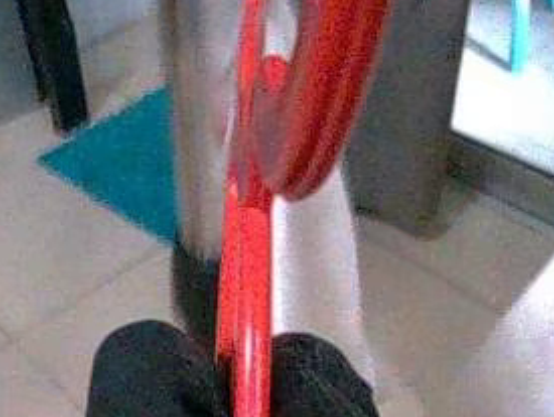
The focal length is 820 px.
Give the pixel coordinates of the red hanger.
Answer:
(240, 335)

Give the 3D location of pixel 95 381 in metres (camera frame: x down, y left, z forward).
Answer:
(0.019, 0.020, 0.087)

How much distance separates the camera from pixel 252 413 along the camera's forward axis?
0.075m

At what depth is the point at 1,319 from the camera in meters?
1.140

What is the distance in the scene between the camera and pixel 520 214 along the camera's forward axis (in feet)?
4.266

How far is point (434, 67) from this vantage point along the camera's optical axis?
107.7 cm

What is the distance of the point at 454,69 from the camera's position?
1082 millimetres

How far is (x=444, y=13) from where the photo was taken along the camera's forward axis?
103.6 cm

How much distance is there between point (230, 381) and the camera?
83 millimetres

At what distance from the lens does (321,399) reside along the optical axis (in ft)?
0.258
